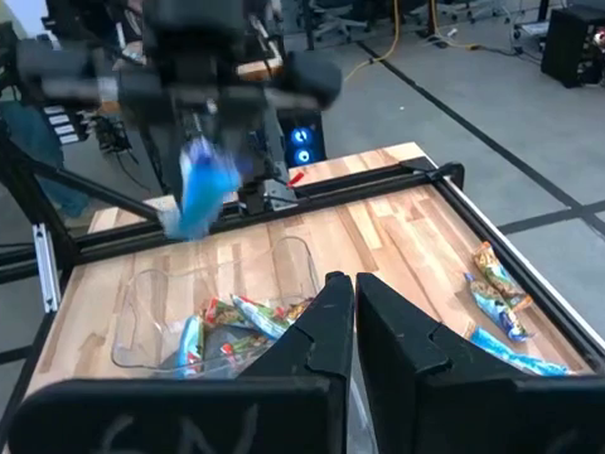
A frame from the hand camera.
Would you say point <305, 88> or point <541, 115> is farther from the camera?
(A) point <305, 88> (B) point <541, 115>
B
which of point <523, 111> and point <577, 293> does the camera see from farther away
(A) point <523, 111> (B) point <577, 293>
A
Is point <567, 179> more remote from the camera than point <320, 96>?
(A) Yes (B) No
A
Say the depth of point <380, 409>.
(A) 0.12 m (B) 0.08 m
B
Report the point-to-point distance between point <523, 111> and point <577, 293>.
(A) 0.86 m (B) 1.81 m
B
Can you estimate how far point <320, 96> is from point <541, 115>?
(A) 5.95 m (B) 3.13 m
B
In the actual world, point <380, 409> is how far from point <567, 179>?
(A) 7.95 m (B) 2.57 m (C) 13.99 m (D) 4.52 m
B
